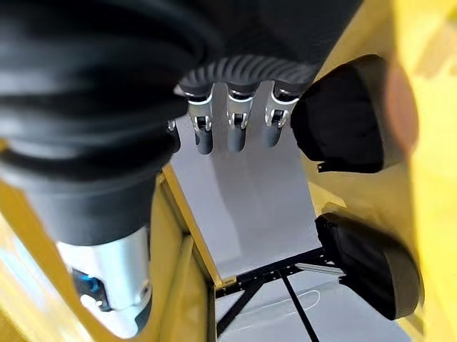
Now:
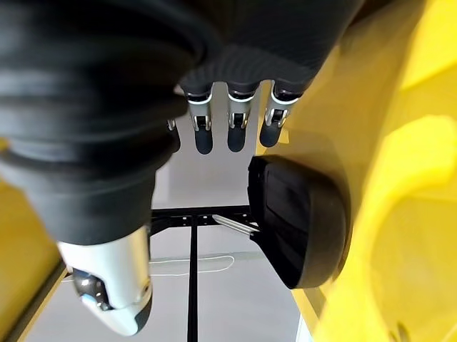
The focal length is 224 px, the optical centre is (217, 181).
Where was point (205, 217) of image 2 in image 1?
[288, 267]
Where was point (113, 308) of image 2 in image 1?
on the gripper
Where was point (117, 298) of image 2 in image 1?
on the gripper
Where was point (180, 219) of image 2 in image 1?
[269, 274]
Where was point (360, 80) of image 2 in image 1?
[382, 179]
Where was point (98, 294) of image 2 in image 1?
on the gripper
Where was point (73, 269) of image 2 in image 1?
on the gripper
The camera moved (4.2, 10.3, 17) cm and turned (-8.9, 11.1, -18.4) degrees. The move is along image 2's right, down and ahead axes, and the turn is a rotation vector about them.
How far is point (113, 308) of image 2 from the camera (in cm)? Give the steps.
Match in image 1: it moves with the camera, so can't triangulate
Depth by eye: about 7.6 cm
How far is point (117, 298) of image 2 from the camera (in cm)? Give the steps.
Match in image 1: it moves with the camera, so can't triangulate
Depth by eye: about 7.4 cm
